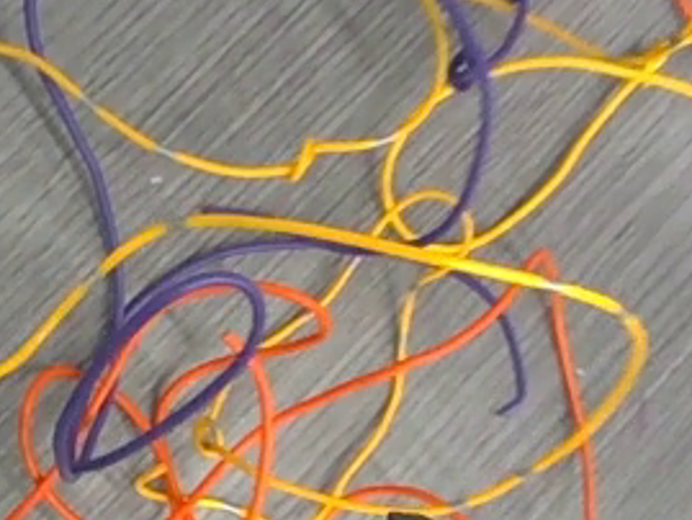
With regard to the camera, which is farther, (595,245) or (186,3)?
(595,245)

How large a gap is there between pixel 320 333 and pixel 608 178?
79 millimetres

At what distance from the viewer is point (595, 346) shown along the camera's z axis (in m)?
0.263

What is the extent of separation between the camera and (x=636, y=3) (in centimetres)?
26.2

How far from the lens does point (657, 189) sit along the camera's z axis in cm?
27.0

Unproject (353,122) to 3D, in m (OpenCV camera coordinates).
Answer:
(0.001, -0.026, 0.225)

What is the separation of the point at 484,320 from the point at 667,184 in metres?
0.058

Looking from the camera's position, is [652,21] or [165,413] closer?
[165,413]

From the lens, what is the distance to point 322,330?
8.82 inches

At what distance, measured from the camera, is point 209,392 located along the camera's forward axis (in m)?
0.210

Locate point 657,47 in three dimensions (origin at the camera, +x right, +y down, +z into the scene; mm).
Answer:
(67, -46, 266)

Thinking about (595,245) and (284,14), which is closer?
(284,14)

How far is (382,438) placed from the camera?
23.3 cm

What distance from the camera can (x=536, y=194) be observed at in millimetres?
250

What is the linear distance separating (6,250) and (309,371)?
0.067 metres

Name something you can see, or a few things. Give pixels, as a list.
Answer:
- cables [281, 276]

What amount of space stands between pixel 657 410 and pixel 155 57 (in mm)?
149

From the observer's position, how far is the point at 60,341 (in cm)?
19.4
